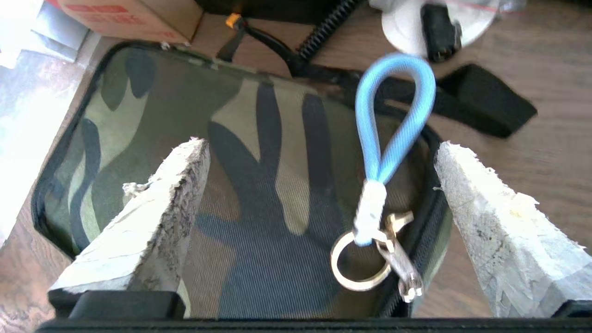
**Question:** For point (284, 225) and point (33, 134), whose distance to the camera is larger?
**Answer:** Point (33, 134), by depth.

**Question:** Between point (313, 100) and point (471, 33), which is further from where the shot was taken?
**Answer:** Farther: point (471, 33)

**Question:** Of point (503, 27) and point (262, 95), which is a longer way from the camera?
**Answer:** Point (503, 27) is the more distant one.

